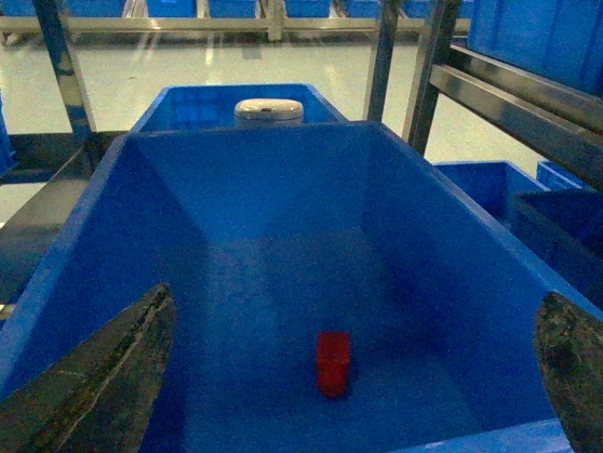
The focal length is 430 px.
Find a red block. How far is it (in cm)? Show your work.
Position in the image: (333, 361)
Endpoints: (333, 332), (333, 398)
Apparent span = 398 - 332 = 66 px
True span ≈ 6.0 cm
Depth = focal length · true span / apparent span = 430 · 6.0 / 66 = 39.1 cm
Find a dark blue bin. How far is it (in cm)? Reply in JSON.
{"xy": [284, 234], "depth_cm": 65.5}
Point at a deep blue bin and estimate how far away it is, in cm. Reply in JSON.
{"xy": [182, 107], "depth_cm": 97.1}
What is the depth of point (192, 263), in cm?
59.1
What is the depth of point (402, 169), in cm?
52.0
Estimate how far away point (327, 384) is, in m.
0.399
